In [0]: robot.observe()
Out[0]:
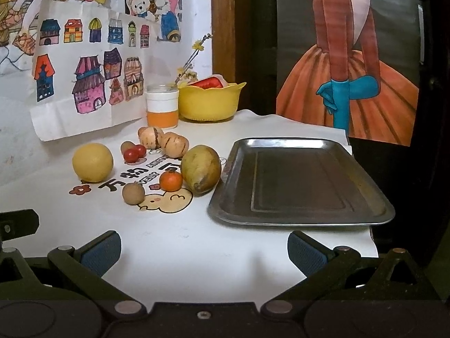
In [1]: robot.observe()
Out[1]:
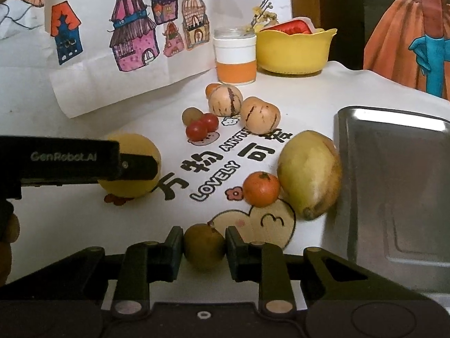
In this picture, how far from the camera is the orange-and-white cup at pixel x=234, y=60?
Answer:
Close to 443 millimetres.
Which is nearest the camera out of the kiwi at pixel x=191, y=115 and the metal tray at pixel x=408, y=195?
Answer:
The metal tray is the nearer one.
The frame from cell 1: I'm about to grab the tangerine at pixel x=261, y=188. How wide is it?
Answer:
It measures about 30 millimetres.
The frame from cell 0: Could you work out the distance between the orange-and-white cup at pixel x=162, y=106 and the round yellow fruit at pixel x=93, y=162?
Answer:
Approximately 314 millimetres.
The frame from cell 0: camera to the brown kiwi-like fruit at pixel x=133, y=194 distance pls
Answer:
The brown kiwi-like fruit at pixel x=133, y=194 sits about 286 millimetres away.
